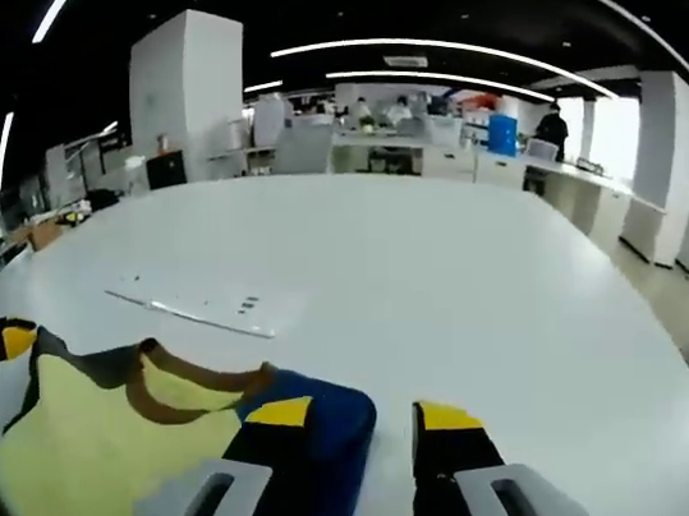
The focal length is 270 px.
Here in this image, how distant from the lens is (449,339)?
0.632 feet

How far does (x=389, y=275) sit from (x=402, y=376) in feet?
0.413

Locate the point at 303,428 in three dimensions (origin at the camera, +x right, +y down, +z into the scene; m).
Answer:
(-0.015, 0.058, 0.080)

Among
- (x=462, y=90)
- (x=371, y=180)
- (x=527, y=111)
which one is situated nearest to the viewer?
(x=371, y=180)

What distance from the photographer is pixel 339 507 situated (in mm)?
83

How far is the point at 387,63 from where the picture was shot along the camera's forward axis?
4880 mm

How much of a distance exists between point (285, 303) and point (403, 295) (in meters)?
0.108

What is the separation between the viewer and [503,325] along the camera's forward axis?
19.9 cm

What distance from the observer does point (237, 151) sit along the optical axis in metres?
2.167

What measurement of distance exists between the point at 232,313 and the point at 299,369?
0.095 metres

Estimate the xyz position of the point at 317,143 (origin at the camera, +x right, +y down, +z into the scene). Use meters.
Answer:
(-0.167, -0.695, 1.540)

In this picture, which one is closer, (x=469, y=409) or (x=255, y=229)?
(x=469, y=409)

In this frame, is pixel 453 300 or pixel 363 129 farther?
pixel 363 129

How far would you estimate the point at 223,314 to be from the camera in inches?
9.03

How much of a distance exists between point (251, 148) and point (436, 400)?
7.915ft

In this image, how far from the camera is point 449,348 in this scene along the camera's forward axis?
0.184 m

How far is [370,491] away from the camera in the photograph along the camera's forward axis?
0.325ft

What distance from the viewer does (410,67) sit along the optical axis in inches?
192.79

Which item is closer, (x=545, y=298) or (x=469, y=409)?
(x=469, y=409)

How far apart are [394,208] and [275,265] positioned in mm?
244

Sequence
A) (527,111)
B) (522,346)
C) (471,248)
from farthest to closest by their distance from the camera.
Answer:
1. (527,111)
2. (471,248)
3. (522,346)

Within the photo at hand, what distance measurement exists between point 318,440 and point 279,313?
136 mm

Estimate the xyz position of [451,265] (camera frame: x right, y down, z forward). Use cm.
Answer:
(12.0, 0.7, 28.8)
